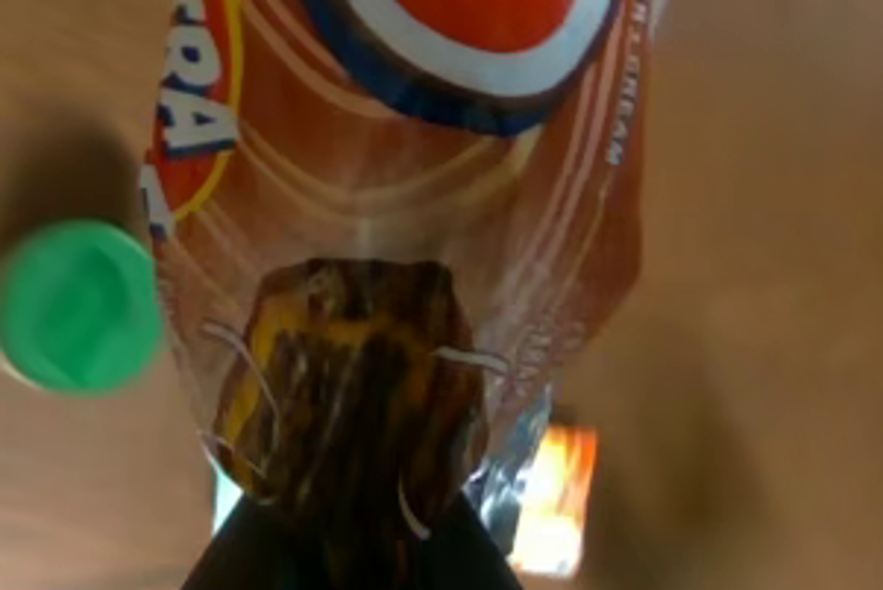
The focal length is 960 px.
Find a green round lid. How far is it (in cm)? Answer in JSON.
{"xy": [77, 297], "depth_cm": 36.9}
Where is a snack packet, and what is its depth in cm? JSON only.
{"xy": [391, 177], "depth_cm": 7.7}
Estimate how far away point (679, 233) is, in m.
0.626
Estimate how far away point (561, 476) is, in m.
0.524
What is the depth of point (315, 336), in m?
0.077
